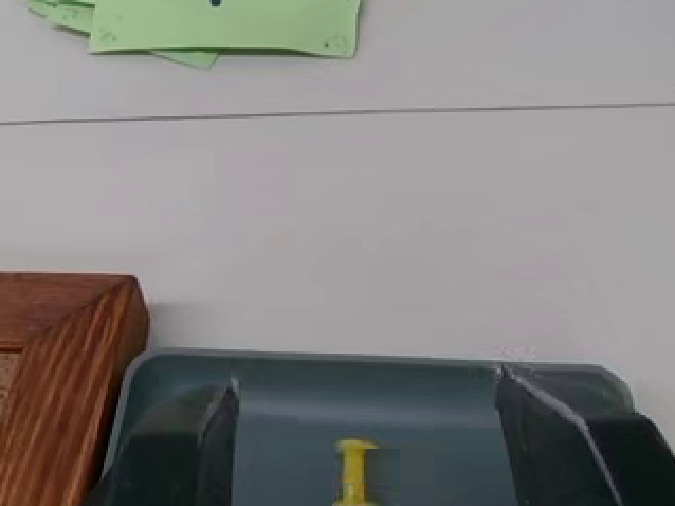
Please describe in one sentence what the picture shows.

The picture shows a pale surface with green paper at the top, a wooden-edged object at the lower left, and a dark grey tray containing a small yellow object between two dark gripper fingers.

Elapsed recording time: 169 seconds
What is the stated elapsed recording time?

169 seconds

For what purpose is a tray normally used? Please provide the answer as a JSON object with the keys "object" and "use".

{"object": "tray", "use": "holding or carrying items"}

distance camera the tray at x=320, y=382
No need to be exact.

About 164 mm.

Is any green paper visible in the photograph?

Yes, green paper is visible in the photograph.

